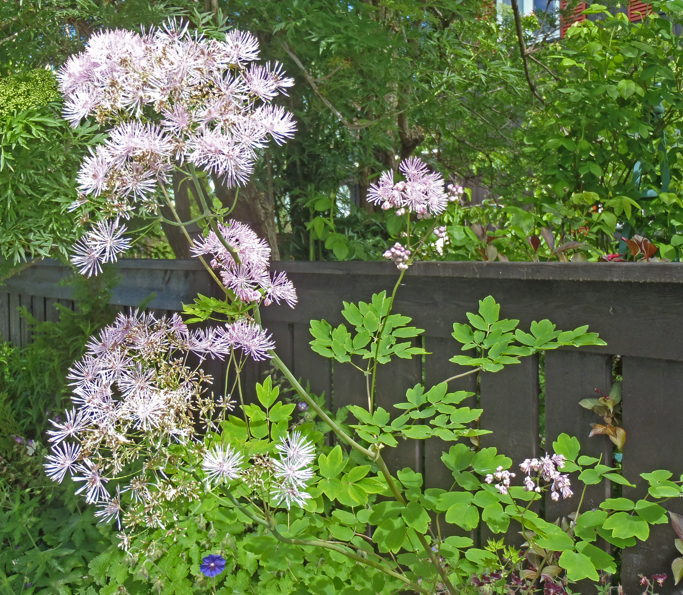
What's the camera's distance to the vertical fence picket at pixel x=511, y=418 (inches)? Depth: 50.8 in.
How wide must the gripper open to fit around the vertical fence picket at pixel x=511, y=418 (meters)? Around 0.087 m, I'd say.
